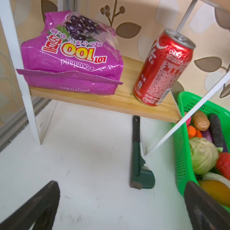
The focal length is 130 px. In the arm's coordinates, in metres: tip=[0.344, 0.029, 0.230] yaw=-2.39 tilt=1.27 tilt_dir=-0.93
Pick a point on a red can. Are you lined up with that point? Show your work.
Red can: at (163, 65)
Where the gripper would land if it went straight down: (83, 228)
Offset right in the picture: about 0.058 m
Offset up in the picture: about 0.157 m
Picture right, in the arm's axes = (cos(yaw), sin(yaw)) = (cos(-2.39), sin(-2.39)) = (-0.731, -0.683)
Picture up, in the arm's axes = (-sin(yaw), cos(yaw)) = (0.683, -0.731)
Move = offset right * picture right + offset up * picture up = 0.058 * (-0.731, -0.683) + 0.157 * (0.683, -0.731) = (0.065, -0.154) m
Goal = tip + move = (0.344, 0.029) + (0.065, -0.154) = (0.409, -0.125) m
Distance to move = sqrt(0.065^2 + (-0.154)^2) = 0.167 m
Lined up (within 0.02 m)? 0.167 >= 0.02, so no
